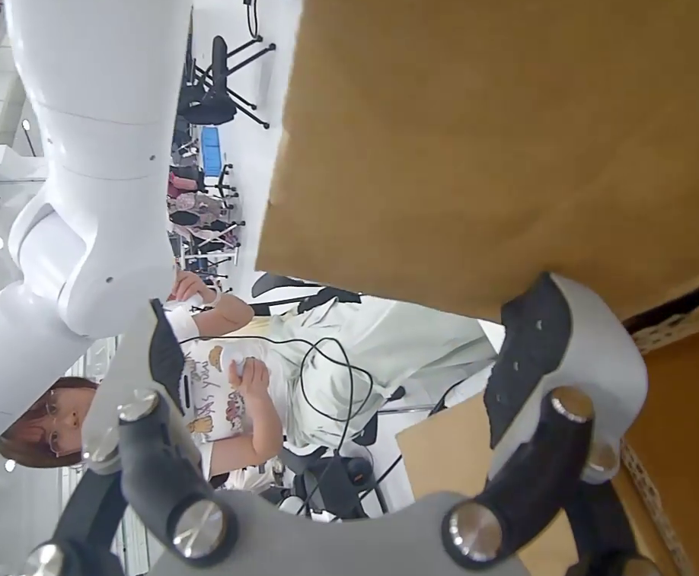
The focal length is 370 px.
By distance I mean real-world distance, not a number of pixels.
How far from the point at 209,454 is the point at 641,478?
2.978ft

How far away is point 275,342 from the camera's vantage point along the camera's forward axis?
1.02 metres

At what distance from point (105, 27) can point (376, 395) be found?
2.278 feet

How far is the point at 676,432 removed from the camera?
0.13 m

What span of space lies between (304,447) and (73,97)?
913mm

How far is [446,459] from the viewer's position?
183mm

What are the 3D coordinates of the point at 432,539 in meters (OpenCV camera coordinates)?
(0.013, 0.040, 0.055)

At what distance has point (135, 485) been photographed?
2.57 inches

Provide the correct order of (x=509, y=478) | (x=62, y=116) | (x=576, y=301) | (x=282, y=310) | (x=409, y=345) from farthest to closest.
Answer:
(x=282, y=310) > (x=409, y=345) > (x=62, y=116) > (x=576, y=301) > (x=509, y=478)

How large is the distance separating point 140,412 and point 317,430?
0.84 metres

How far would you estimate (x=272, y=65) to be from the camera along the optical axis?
2.61m

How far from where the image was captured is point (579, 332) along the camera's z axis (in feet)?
0.25

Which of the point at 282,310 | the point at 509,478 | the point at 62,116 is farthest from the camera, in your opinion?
the point at 282,310

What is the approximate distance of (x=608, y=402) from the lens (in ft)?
0.24

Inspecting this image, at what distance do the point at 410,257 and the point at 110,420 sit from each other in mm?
82

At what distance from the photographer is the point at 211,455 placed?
33.35 inches

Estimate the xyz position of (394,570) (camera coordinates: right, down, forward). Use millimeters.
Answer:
(6, 42, 52)

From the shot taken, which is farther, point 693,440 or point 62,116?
point 62,116

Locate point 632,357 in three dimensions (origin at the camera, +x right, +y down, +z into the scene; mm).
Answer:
(60, 15, 74)

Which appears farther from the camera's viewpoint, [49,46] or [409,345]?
[409,345]

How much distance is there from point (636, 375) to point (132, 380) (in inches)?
4.51

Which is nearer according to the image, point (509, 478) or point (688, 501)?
point (509, 478)

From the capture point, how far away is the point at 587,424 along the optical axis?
0.225 feet
